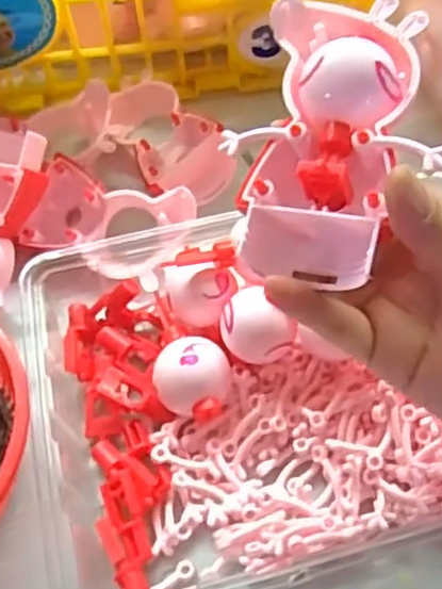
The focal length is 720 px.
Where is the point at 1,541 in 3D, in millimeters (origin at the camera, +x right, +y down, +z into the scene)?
(-92, 104, 317)

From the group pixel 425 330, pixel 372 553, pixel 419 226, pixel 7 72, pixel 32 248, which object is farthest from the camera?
pixel 7 72

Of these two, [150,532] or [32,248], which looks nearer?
[150,532]

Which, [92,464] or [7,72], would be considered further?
[7,72]

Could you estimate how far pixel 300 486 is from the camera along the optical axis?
0.319 meters

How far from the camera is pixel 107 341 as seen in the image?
1.158 ft

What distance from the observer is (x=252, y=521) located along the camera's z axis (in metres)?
0.313

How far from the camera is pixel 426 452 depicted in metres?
0.311

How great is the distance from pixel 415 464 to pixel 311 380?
6.1 cm

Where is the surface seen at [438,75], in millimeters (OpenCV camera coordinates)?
(136, -137, 437)

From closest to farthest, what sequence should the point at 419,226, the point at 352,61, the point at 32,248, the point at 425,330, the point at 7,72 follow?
the point at 419,226 → the point at 352,61 → the point at 425,330 → the point at 32,248 → the point at 7,72

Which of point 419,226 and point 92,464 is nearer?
point 419,226

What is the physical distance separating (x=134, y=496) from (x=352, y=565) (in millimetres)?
96

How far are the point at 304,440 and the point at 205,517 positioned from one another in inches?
2.13

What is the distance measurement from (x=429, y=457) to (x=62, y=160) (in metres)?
0.240

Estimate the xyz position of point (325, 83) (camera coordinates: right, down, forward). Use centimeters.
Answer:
(3.6, -7.2, 24.2)

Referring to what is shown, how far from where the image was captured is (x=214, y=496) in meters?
0.317

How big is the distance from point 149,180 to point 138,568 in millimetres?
202

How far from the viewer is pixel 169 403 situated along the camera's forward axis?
32.6cm

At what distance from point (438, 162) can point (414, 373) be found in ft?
0.258

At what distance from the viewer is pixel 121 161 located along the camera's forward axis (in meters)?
0.427

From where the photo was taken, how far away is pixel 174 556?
1.021 feet

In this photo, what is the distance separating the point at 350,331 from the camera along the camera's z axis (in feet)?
0.840
